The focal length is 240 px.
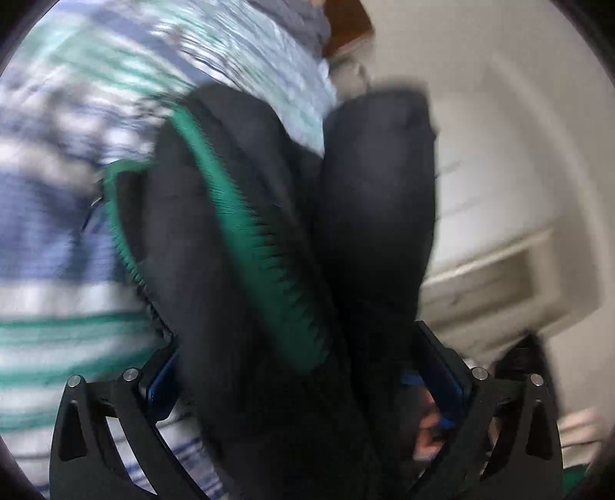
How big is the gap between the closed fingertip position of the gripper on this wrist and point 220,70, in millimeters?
275

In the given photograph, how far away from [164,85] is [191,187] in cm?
12.4

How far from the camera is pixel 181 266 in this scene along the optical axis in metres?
0.080

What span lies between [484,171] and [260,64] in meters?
2.589

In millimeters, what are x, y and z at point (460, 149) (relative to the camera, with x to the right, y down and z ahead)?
(1763, -1179, 2051)

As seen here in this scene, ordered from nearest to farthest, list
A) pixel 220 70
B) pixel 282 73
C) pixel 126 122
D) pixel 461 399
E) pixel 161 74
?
pixel 461 399
pixel 126 122
pixel 161 74
pixel 220 70
pixel 282 73

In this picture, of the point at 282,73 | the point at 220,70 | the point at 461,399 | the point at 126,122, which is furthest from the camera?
the point at 282,73

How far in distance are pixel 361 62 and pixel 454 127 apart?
1.336 meters

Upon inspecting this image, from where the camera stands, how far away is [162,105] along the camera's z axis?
120mm

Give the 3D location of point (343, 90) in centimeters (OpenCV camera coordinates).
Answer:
(33.1, -135.8, 161.3)

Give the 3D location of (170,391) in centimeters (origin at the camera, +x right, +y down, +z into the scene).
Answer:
(-5.0, 5.2, 6.8)

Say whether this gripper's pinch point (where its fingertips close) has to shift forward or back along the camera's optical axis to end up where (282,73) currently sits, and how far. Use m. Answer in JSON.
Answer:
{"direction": "forward", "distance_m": 0.317}

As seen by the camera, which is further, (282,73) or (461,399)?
(282,73)

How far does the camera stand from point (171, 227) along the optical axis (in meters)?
0.083

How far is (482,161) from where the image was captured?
74.70 inches

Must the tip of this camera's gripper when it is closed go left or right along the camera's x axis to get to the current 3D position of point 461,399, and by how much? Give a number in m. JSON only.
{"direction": "right", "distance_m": 0.051}

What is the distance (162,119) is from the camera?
119mm

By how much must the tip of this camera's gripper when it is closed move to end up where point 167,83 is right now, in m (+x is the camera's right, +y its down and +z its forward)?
(-0.106, -0.168, -0.005)

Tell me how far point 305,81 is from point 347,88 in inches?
51.57

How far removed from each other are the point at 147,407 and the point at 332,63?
8.040 ft

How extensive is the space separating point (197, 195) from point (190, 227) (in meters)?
0.014

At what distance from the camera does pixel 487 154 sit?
1.857m

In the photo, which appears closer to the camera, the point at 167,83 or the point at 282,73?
the point at 167,83

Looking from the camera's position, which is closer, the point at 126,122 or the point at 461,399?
the point at 461,399

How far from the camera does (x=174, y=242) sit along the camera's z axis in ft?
0.269

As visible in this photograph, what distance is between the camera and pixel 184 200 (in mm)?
85

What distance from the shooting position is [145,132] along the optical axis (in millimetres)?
107
